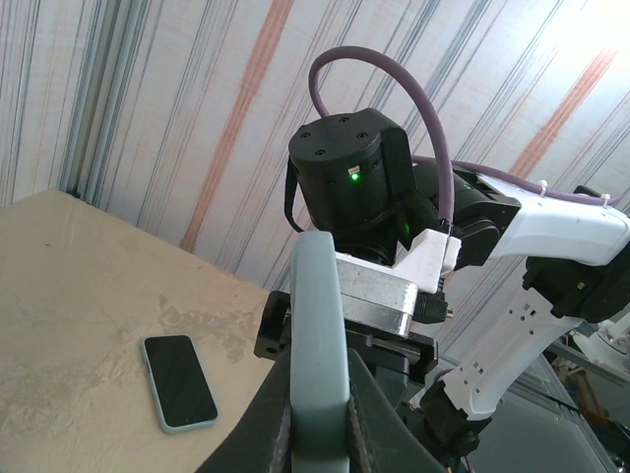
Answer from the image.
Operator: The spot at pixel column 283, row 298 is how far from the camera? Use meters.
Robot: 0.215 m
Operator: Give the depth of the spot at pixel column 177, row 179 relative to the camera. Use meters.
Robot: 0.796 m
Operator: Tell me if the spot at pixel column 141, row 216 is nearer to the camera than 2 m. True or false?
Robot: true
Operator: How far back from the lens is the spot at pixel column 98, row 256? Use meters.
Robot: 0.657 m
